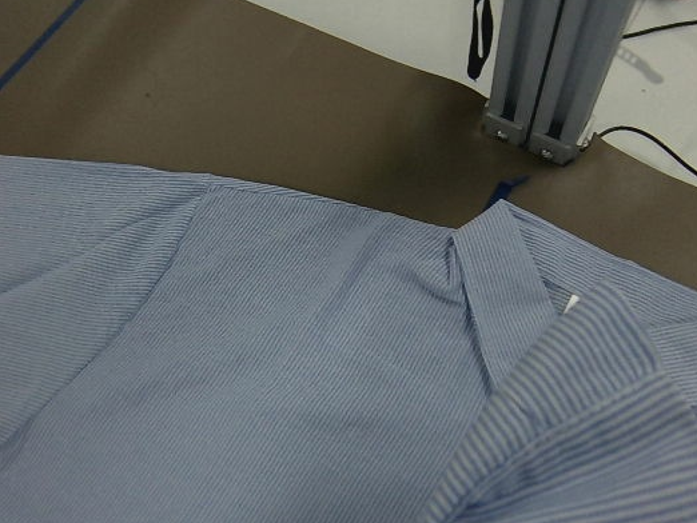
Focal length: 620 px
How far from the camera would you say the surface at x=111, y=427 is in inches?
14.9 inches
Camera distance of the surface at x=198, y=384 in inches?
15.1 inches
I want the one farther from the camera, the surface at x=628, y=358 or the surface at x=200, y=7.
the surface at x=200, y=7
how far away is the surface at x=39, y=476 from the camera in this shot
Give it in inches.
14.7 inches
What's the z-distance of the surface at x=297, y=88 from the camera in inches?
18.5 inches
Looking at this photo, what's the depth of the surface at x=533, y=284 in inches?
15.0 inches
